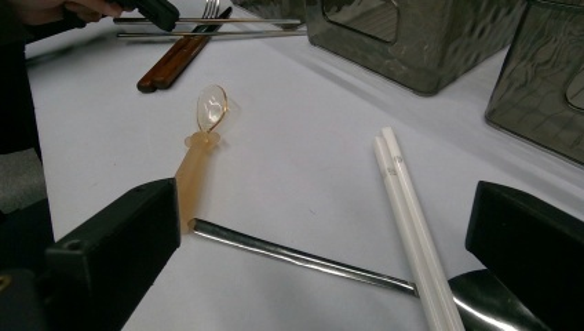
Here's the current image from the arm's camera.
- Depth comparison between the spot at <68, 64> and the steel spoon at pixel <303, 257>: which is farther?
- The more distant is the spot at <68, 64>.
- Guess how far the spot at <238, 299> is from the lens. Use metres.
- Close to 0.144 metres.
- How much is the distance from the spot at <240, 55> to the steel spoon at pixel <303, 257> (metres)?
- Looks like 0.238 metres.
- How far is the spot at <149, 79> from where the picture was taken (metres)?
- Roughly 0.290 metres from the viewpoint.
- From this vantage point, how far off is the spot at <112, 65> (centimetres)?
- The depth is 35.4 centimetres.
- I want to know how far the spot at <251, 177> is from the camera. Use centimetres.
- Approximately 19.7 centimetres.
